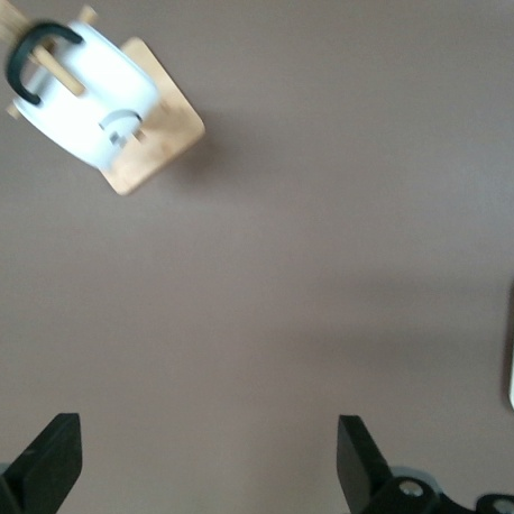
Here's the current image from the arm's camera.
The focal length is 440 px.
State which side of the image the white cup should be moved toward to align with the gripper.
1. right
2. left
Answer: 1.
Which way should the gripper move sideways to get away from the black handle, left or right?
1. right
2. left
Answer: 1.
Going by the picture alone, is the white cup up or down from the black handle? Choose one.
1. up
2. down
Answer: 2.
